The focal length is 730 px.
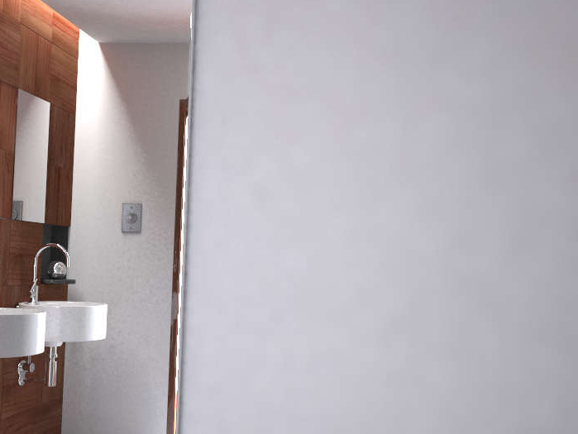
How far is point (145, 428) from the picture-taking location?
1.47m

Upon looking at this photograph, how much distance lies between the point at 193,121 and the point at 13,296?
1.70 feet

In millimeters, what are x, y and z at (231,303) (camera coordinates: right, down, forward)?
(-117, 176, 1483)

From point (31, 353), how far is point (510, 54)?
1137 mm

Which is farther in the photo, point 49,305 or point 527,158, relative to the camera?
point 49,305

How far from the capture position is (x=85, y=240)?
1.52 m

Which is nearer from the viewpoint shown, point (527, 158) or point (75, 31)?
point (527, 158)

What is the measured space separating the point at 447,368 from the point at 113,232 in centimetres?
72

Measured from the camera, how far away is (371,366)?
143cm

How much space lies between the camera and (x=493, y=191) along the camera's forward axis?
1415 mm

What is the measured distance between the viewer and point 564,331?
1.37 meters

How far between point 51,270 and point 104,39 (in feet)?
1.61

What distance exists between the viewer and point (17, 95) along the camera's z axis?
157 centimetres

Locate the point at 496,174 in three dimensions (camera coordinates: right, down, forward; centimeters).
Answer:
(40, -8, 142)

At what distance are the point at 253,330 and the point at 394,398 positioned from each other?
309 millimetres

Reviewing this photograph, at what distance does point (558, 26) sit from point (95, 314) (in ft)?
3.56

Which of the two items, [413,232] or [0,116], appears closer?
[413,232]

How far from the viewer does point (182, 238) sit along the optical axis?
149cm

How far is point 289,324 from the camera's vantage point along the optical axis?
4.79 ft

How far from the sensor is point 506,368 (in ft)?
4.55

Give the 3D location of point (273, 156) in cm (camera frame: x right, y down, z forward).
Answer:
(-3, -12, 149)
